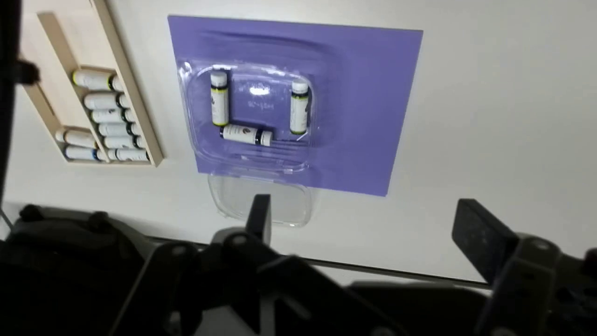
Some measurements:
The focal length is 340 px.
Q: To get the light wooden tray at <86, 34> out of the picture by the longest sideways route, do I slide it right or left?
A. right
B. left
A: A
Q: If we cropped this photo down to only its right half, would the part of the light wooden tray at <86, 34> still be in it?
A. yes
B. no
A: B
